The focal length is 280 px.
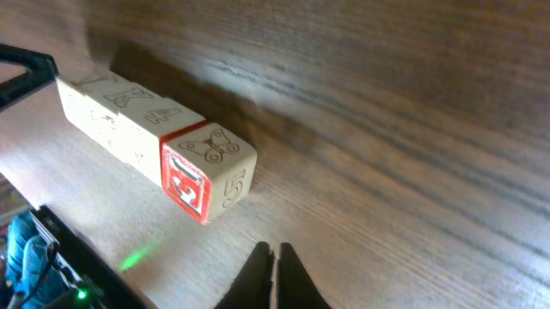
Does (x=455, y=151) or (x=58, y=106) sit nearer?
(x=455, y=151)

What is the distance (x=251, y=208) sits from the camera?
14.9 centimetres

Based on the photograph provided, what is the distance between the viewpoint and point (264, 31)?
0.342 ft

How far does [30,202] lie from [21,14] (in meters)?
0.449

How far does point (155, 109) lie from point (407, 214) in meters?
0.122

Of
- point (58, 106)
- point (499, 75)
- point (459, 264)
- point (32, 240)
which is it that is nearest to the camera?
point (499, 75)

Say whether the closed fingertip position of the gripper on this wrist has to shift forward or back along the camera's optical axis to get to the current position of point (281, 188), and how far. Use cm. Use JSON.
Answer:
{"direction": "forward", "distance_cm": 3.5}

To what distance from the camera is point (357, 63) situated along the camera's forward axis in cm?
8.9

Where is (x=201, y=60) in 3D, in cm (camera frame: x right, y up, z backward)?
(-3.3, 4.3, -12.8)

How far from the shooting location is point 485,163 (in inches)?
3.12

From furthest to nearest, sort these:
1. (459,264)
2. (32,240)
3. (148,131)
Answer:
(32,240) → (148,131) → (459,264)

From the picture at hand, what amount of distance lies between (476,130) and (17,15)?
0.324 metres

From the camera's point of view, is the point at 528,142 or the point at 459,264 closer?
the point at 528,142

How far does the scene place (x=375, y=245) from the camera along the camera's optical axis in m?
0.112

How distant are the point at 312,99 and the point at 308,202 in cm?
4.7

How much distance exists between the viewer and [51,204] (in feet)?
1.396

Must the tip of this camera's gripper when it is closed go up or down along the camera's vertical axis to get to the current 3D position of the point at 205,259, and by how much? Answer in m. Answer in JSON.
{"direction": "down", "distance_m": 0.042}

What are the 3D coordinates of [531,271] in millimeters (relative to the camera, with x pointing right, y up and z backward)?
(78, -36, -83)

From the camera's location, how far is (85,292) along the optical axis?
366mm

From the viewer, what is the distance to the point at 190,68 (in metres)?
0.134

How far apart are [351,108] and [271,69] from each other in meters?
0.035

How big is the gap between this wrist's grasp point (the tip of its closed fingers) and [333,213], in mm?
36

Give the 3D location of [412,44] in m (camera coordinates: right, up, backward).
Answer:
(0.040, 0.031, -0.079)

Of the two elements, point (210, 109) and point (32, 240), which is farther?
point (32, 240)

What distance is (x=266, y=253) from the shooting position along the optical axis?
3.23 inches

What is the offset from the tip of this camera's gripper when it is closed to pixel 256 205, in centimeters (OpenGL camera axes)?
(-0.8, 0.8, -5.1)
